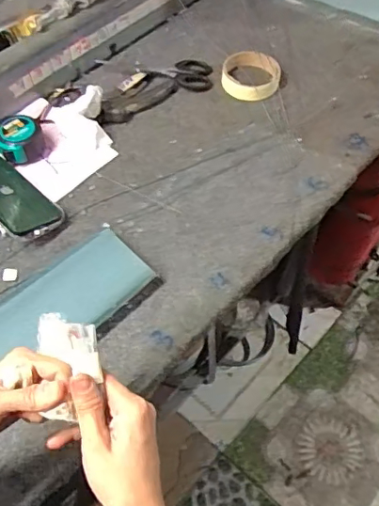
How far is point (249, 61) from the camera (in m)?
0.81
